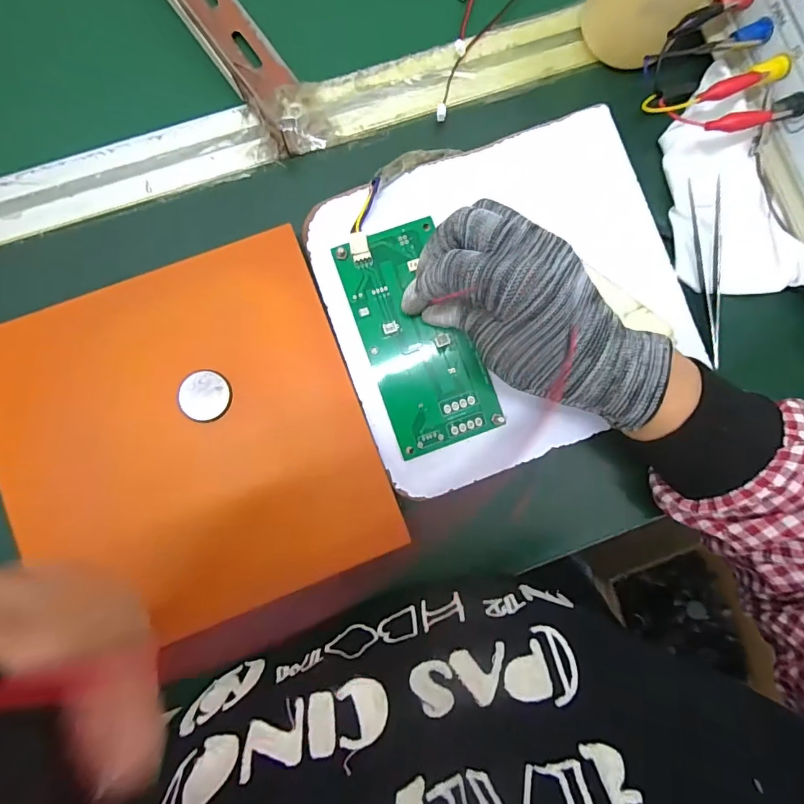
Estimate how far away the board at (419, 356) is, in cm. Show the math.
Edge pixels: (380, 231), (456, 443)
True size ≈ 13.4 cm
Size in the image = √((456 − 380)² + (443 − 231)²) = 225 px
Focal length ≈ 460 px
Depth = focal length × true size ÷ size in the image = 460 × 13.4 ÷ 225 = 27.4 cm
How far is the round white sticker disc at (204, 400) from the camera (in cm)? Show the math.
Edge pixels: (177, 396), (232, 396)
True size ≈ 3.2 cm
Size in the image = 232 − 177 = 55 px
Depth = focal length × true size ÷ size in the image = 460 × 3.2 ÷ 55 = 26.8 cm
